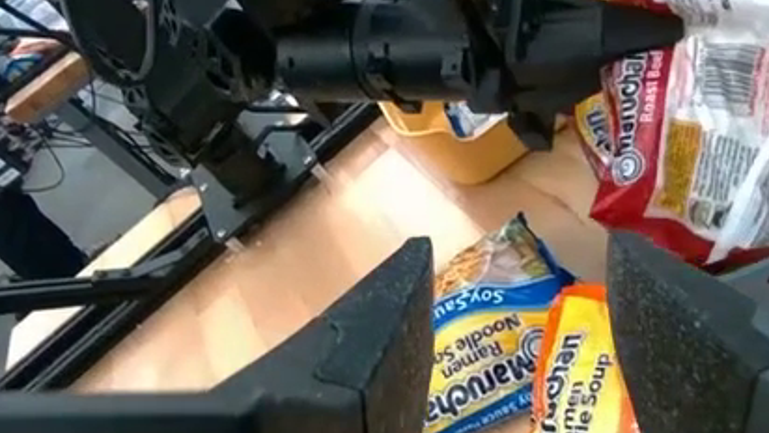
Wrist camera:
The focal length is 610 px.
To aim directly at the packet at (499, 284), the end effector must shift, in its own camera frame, down.
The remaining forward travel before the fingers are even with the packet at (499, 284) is 8.7 inches.
